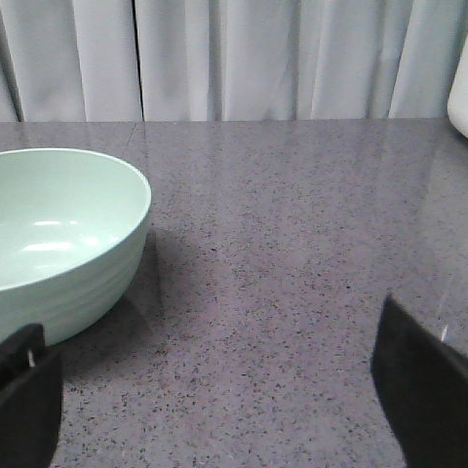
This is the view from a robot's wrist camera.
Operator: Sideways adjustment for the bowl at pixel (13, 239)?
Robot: Left: 0.175 metres
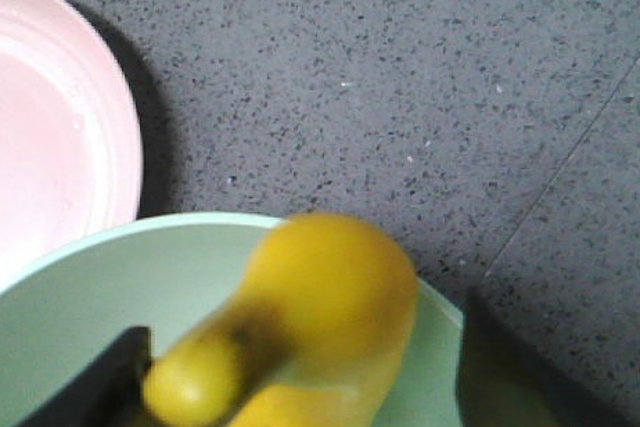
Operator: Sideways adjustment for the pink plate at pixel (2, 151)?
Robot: Left: 0.133 metres
